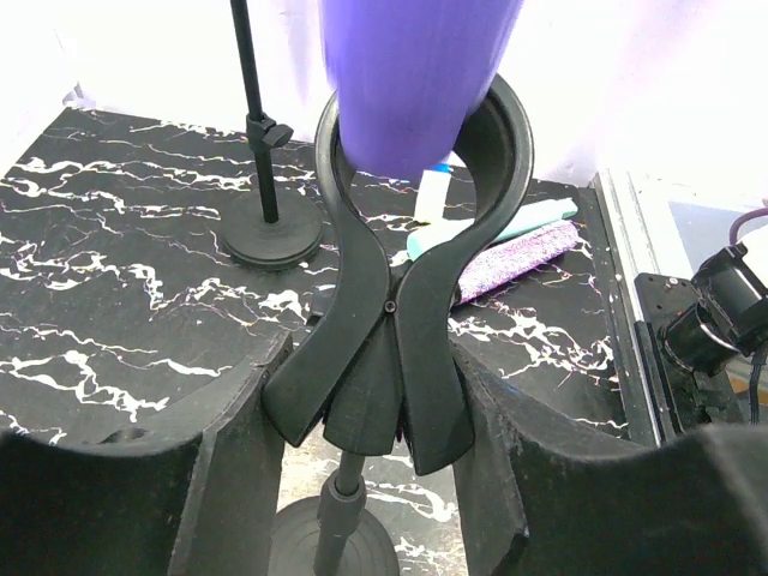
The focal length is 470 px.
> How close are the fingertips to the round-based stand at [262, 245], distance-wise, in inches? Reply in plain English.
The separation between the fingertips and the round-based stand at [262, 245] measures 14.9 in.
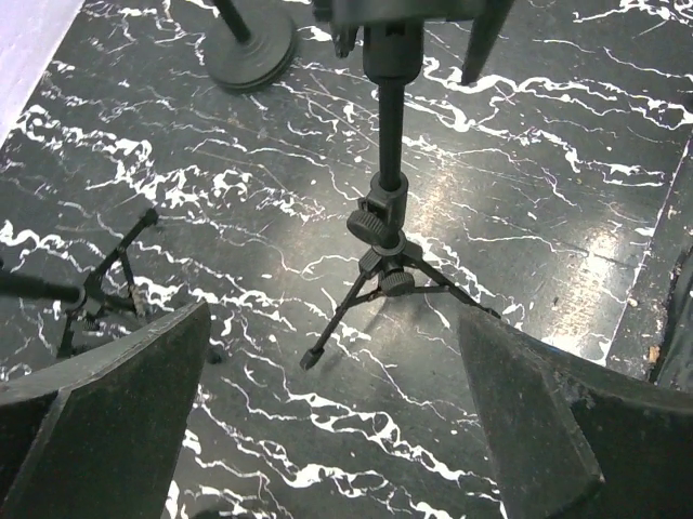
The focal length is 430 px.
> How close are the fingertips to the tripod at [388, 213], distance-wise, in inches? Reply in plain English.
The separation between the fingertips and the tripod at [388, 213] measures 3.9 in.
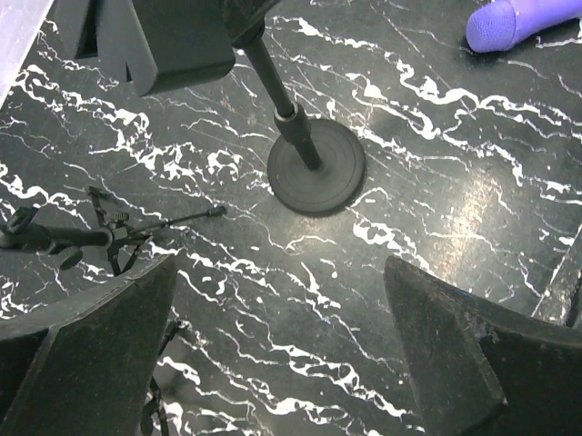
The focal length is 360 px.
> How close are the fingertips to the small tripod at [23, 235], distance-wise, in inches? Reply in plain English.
The separation between the fingertips and the small tripod at [23, 235] measures 8.4 in.
